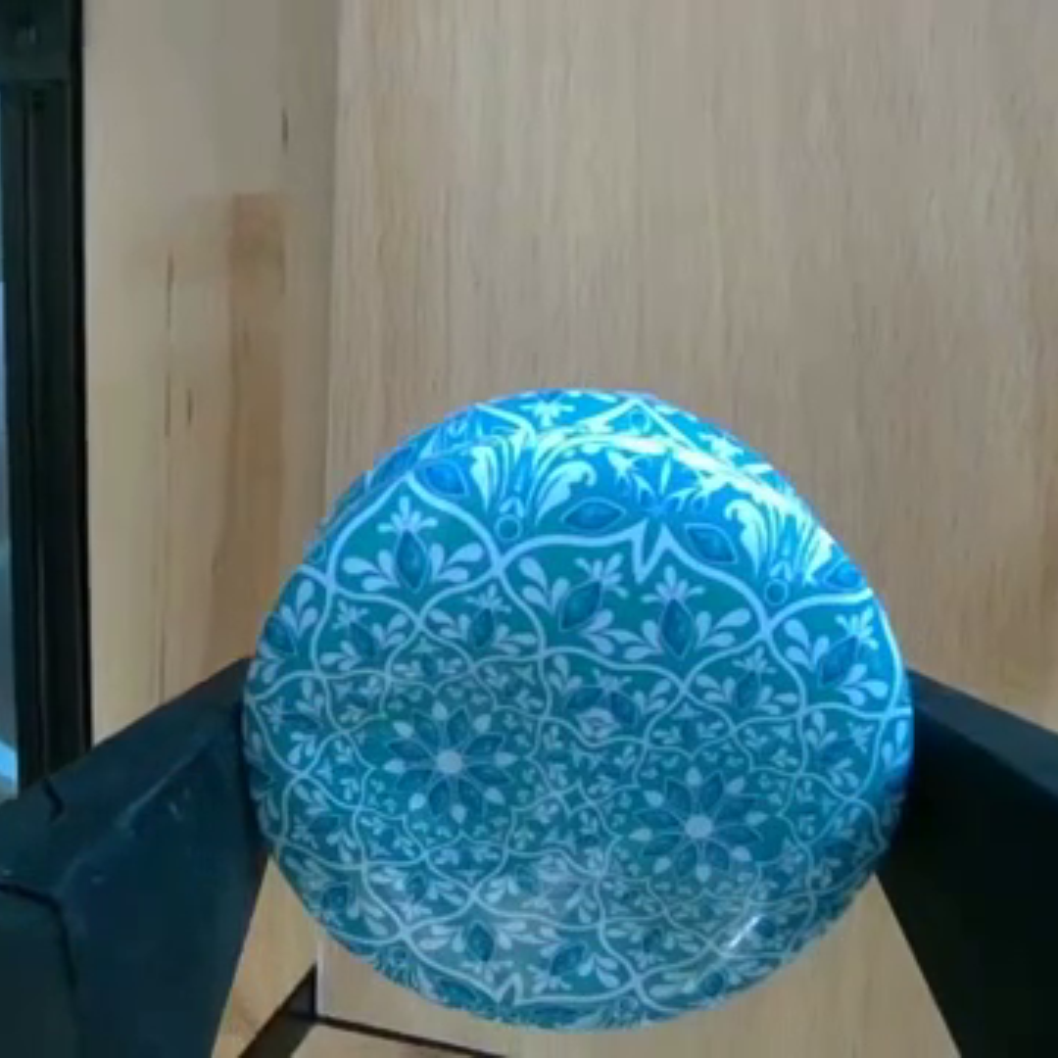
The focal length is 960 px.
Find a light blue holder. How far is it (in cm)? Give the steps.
Position in the image: (577, 706)
Edges: (367, 474), (772, 974)
Size in pixels = sqrt((772 - 367)**2 + (974 - 474)**2) = 643 px
Actual size ~ 5.8 cm
Depth = focal length * actual size / size in pixels = 960 * 5.8 / 643 = 8.7 cm
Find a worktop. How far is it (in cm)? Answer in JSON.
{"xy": [703, 236], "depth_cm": 13.5}
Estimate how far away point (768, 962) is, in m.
0.085
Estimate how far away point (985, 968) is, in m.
0.079
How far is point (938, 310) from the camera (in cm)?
12.8
